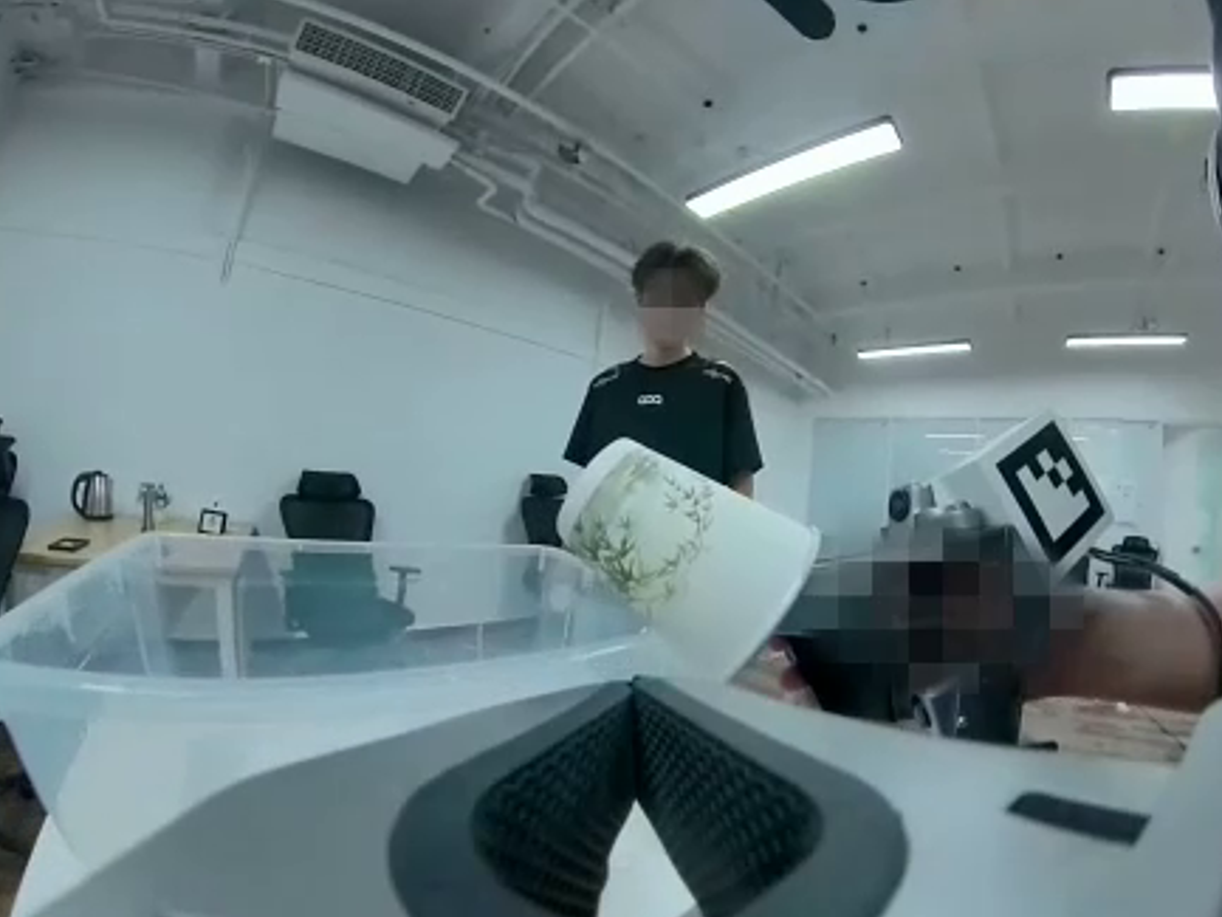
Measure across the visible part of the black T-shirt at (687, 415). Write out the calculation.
Real size: about 45.9 cm
Edges: (586, 402), (751, 424)
Size in pixels = sqrt((751 - 586)^2 + (424 - 402)^2) = 166 px
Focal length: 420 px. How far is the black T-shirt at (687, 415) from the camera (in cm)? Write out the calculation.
Depth = focal length * real size / size in pixels = 420 * 45.9 / 166 = 116.1 cm
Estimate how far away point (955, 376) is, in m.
4.496
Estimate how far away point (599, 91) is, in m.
2.208
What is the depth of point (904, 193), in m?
2.776
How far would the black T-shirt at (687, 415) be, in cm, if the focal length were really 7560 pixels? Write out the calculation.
Depth = focal length * real size / size in pixels = 7560 * 45.9 / 166 = 2090.4 cm
